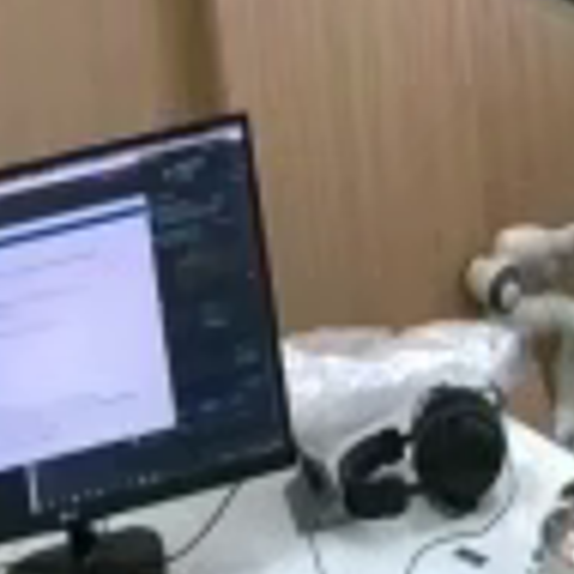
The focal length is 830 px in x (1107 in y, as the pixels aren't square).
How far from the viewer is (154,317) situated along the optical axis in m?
0.983

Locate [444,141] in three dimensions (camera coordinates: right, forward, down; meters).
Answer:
(0.516, 2.800, -0.368)

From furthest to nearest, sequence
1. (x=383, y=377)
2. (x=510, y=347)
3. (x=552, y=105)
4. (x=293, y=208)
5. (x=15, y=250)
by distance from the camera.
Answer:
(x=552, y=105)
(x=293, y=208)
(x=510, y=347)
(x=383, y=377)
(x=15, y=250)

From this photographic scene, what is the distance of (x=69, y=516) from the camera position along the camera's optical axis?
0.968 m

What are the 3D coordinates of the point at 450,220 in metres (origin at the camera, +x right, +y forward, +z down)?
(0.539, 2.844, -0.174)

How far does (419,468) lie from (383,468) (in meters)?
0.070

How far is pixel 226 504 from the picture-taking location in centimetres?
114.9

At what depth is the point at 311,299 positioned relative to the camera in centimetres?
269.5

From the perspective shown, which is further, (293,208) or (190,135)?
(293,208)

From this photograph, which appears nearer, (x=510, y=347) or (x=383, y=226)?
(x=510, y=347)

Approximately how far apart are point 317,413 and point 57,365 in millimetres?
338

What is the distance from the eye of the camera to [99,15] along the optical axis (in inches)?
102.82

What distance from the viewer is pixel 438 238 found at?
2836 mm

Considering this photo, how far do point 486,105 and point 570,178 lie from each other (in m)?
0.424

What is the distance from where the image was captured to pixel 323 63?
2620mm

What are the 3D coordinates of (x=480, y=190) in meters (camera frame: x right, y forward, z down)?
(0.646, 2.873, -0.252)

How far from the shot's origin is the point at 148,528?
3.599 ft

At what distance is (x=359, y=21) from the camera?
2.647 metres

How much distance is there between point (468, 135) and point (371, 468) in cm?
187.0

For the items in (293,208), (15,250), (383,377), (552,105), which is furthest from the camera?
(552,105)

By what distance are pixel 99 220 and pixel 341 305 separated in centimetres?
181.5

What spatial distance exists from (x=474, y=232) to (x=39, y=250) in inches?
84.19

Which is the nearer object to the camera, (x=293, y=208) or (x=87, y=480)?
(x=87, y=480)
